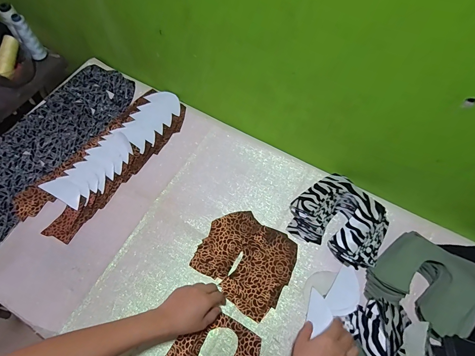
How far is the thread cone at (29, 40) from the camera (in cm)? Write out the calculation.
Edges: (12, 14), (43, 59)
True size: about 15.1 cm
Size in the image = sqrt((43 - 12)^2 + (59 - 14)^2) = 55 px
Focal length: about 280 px
Depth = focal length * true size / size in the image = 280 * 15.1 / 55 = 76.9 cm
